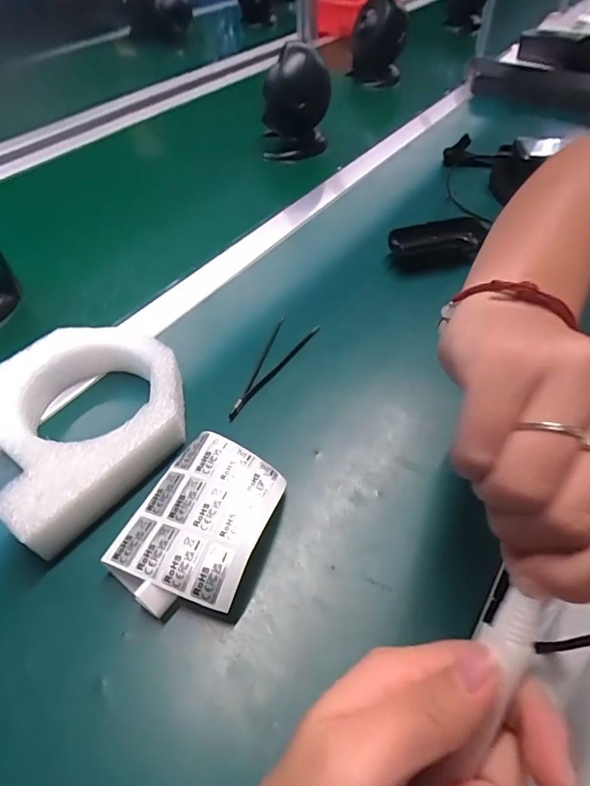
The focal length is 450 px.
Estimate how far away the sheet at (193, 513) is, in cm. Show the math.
Edges: (259, 457), (147, 609)
True span ≈ 12.5 cm
Span in pixels = sqrt((259 - 147)^2 + (609 - 457)^2) = 189 px
Depth = focal length * true span / span in pixels = 450 * 12.5 / 189 = 29.8 cm
